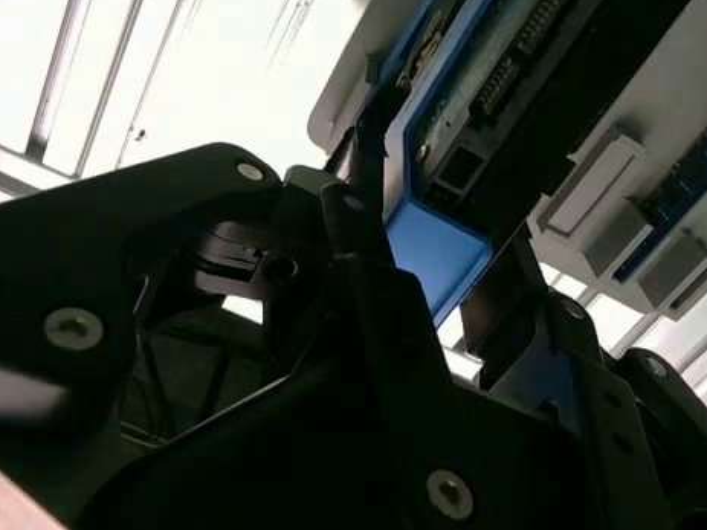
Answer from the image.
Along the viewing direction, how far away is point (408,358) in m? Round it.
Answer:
0.08 m.
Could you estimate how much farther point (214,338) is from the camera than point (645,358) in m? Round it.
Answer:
1.26 m.
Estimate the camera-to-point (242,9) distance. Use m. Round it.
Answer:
0.25 m.
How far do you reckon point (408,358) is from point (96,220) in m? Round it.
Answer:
0.04 m.
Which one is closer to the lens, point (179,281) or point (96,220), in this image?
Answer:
Point (96,220).
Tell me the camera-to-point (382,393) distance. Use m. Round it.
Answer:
0.07 m.
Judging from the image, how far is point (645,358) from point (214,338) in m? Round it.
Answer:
1.32 m.
